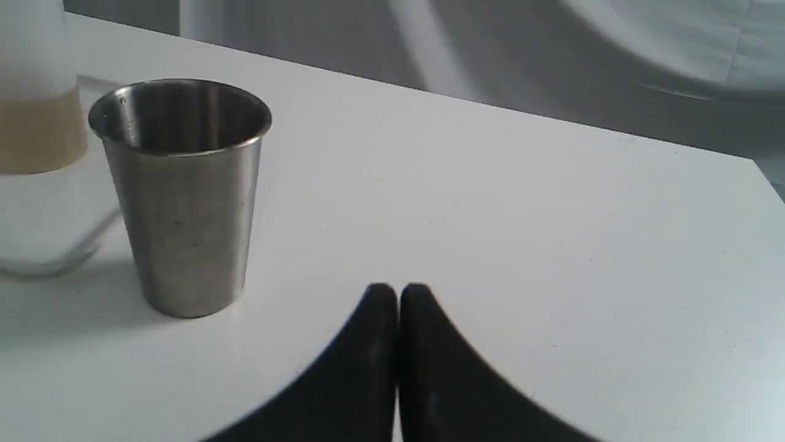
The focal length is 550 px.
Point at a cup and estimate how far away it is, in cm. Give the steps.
Position in the image: (181, 127)
Edge pixels: (167, 79), (237, 297)
Size in the image = √((237 − 167)² + (297 − 79)²) = 229 px
True size ≈ 13.7 cm
Distance = focal length × true size / size in the image = 550 × 13.7 / 229 = 32.9 cm
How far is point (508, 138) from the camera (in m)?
0.63
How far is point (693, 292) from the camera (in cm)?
44.7
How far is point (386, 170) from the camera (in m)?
0.53
